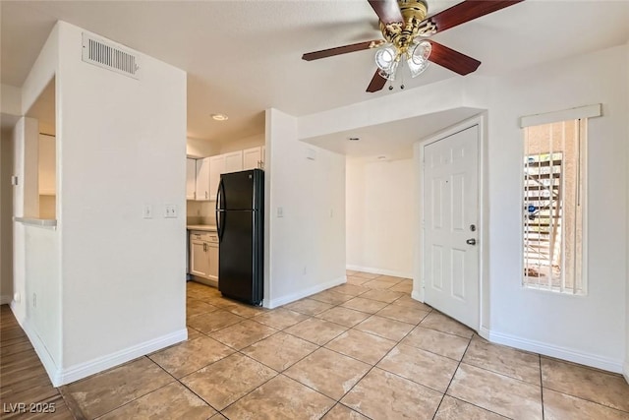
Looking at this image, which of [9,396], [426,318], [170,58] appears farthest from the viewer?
[426,318]

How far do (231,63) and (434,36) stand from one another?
5.25 ft

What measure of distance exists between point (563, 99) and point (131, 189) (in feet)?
11.5

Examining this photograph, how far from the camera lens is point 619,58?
2.09 m

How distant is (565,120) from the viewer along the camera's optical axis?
2.28 meters

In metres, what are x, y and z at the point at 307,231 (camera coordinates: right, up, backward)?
(-0.10, -0.30, -3.96)

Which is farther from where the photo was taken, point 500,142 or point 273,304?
point 273,304

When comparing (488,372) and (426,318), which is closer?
(488,372)

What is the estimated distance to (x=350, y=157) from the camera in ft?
16.8

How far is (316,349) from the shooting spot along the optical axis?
95.1 inches

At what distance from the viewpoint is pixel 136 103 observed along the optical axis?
2.25m

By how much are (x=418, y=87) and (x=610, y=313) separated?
7.82 ft

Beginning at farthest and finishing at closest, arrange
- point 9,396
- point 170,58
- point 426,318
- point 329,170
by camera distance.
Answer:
point 329,170
point 426,318
point 170,58
point 9,396

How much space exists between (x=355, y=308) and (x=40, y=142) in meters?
4.32

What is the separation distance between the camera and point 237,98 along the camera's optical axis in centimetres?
314

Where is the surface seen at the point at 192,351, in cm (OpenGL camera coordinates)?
(-101, -117, -236)

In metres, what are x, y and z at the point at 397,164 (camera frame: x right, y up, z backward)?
(1.48, 0.81, -5.11)

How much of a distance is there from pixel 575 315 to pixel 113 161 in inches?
147

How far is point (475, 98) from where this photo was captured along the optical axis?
2.60 meters

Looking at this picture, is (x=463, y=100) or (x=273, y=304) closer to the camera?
(x=463, y=100)

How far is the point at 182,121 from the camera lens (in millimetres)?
2531

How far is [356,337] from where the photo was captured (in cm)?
265

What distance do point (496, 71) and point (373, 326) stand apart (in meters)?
2.62
